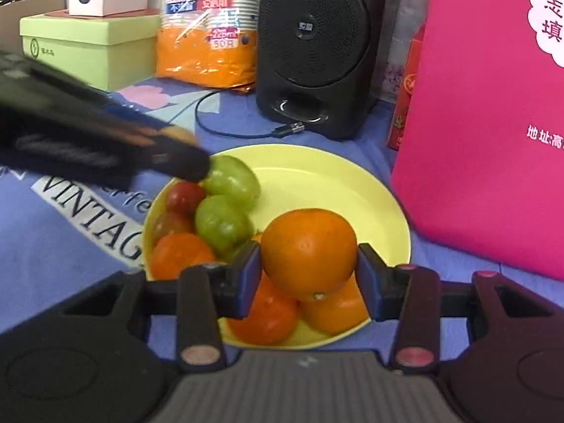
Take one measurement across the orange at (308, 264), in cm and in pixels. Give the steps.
True size ~ 3.5 cm
Edges: (308, 209), (308, 300)
Size in the image = 300 - 209 = 91 px
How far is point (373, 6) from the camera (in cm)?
30.3
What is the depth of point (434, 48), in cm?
23.3
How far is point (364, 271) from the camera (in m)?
0.119
